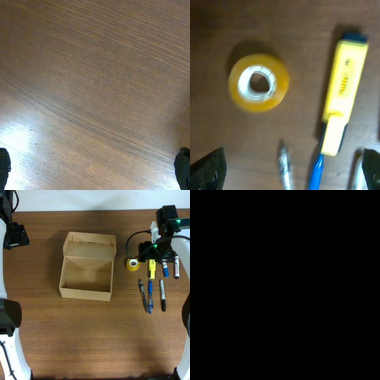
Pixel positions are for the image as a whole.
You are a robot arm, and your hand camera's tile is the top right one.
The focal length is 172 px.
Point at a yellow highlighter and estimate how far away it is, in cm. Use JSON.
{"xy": [342, 95], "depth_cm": 15.9}
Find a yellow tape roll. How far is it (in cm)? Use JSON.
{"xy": [258, 83], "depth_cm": 18.0}
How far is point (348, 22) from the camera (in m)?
0.155
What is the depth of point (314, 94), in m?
0.176
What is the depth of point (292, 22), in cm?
16.1
